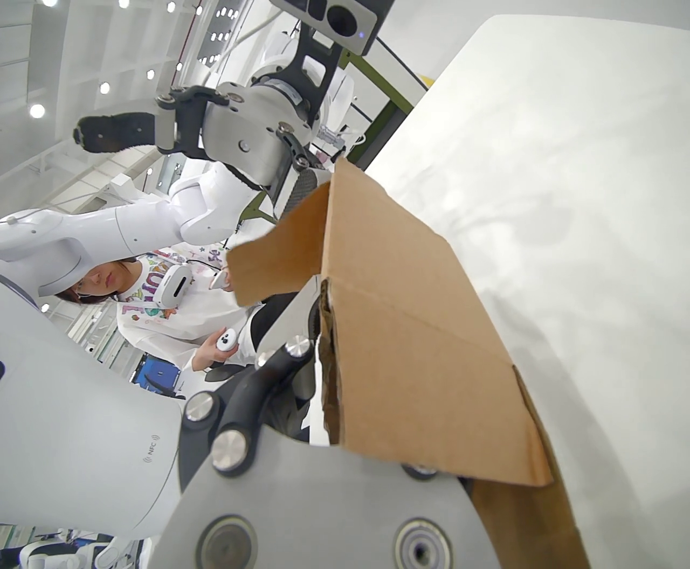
[request] Tell which is farther away: point (159, 60) or point (150, 125).
[reply] Point (159, 60) is further.
[request] Which one is closer up, point (335, 256) or point (597, 328)?
[reply] Point (335, 256) is closest.
[request] Find the depth of point (158, 528).
[reply] 36.0 cm or so.
[request] Depth to point (249, 422), please.
[reply] Approximately 6.3 cm.
[request] Please tell me the depth of point (525, 47) as seen from the camera.
[reply] Around 30.3 cm.
[request] How far is it from point (158, 528) over to point (159, 60)?
[reply] I'd say 694.5 cm.
